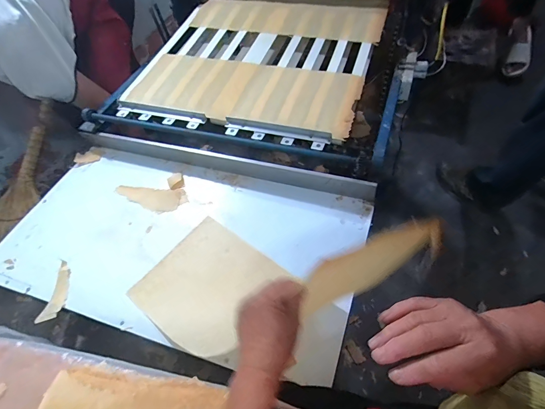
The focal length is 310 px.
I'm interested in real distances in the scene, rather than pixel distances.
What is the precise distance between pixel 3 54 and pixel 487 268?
1625mm

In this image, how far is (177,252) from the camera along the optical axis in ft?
2.583

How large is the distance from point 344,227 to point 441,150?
91.1 cm

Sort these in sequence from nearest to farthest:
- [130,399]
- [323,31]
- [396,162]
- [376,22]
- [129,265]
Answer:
[130,399] → [129,265] → [376,22] → [323,31] → [396,162]

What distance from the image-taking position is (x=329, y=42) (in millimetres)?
1095

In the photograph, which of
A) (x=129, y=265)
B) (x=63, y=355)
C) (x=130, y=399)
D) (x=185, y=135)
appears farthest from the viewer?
(x=185, y=135)

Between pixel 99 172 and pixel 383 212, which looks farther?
pixel 383 212

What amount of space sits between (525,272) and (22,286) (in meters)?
1.485

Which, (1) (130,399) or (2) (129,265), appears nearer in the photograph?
(1) (130,399)

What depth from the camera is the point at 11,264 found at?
861 mm

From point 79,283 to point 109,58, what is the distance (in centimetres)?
80.3

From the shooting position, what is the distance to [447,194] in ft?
3.868

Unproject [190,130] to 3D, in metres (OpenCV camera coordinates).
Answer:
(-0.224, -0.206, 0.898)

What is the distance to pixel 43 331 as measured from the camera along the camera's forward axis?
109.5 cm

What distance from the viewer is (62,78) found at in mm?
1040

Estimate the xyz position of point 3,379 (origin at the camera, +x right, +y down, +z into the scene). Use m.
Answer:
(-0.434, 0.285, 0.555)

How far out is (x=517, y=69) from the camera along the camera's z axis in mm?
1503

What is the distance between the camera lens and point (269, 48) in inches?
41.17

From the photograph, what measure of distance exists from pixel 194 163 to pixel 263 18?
59.9 cm

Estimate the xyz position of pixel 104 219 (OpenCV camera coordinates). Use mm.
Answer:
(-444, 41, 886)

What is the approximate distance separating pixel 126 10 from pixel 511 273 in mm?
1672

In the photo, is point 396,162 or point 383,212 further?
point 396,162

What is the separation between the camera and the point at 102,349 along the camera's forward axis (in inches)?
41.80
